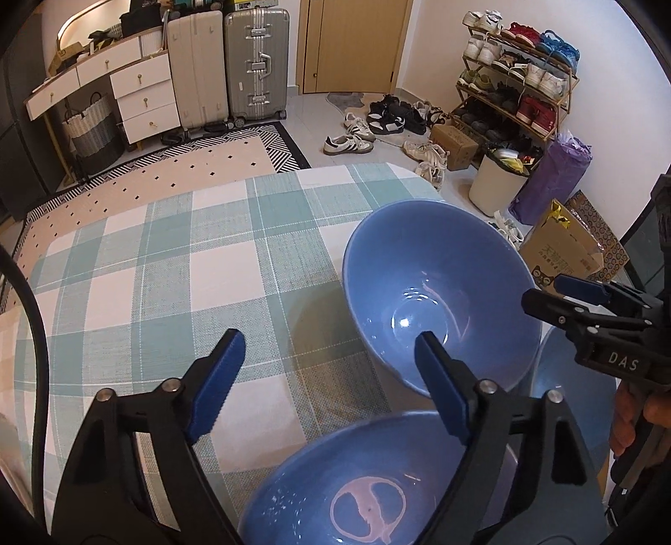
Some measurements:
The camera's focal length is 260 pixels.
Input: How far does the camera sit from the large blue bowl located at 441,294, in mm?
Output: 287 millimetres
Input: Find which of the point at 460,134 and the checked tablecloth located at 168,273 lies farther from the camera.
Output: the point at 460,134
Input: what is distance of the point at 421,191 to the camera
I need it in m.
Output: 0.435 metres
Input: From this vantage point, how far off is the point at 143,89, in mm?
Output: 1009 millimetres
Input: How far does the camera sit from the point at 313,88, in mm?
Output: 2128 millimetres
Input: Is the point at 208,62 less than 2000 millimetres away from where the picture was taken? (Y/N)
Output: Y
